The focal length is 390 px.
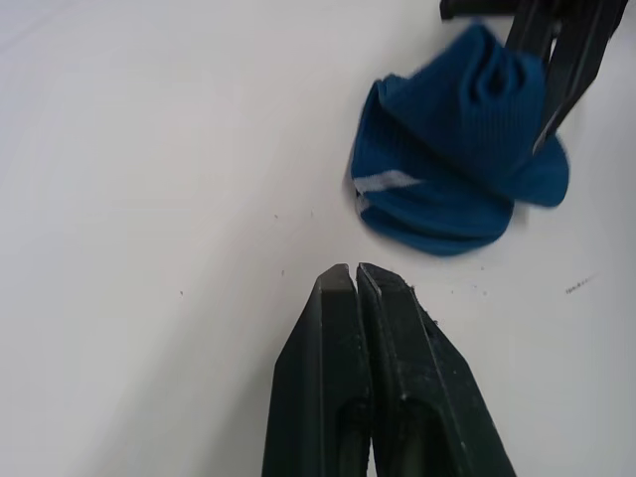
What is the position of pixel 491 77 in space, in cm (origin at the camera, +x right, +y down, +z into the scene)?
(5.8, -5.2, 12.9)

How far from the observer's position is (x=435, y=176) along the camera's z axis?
17.6 cm

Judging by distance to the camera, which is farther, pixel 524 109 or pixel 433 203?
pixel 433 203

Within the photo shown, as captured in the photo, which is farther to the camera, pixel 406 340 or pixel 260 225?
pixel 260 225

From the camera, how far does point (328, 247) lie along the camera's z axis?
0.594ft

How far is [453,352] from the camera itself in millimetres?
66

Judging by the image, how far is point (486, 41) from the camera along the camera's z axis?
0.420 ft

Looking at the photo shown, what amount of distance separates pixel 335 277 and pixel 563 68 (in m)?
0.130

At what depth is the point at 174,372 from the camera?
15.3 centimetres

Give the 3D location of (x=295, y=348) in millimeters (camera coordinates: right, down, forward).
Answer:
(-4, 19, 68)

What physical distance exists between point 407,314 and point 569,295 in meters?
0.141

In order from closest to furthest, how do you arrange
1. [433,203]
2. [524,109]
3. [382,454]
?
[382,454]
[524,109]
[433,203]

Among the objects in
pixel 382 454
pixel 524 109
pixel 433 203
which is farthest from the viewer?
pixel 433 203

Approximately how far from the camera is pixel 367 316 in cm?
7.4

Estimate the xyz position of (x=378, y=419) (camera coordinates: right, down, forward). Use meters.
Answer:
(0.010, 0.029, 0.062)

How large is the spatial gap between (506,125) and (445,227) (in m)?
0.051

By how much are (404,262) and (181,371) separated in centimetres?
10.4

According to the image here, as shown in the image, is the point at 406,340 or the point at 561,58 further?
the point at 561,58

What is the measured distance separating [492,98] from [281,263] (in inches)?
4.13

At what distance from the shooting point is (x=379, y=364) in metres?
0.064

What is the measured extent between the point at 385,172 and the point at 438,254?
4.5cm

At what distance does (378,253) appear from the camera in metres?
0.180

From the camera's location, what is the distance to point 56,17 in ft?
0.870
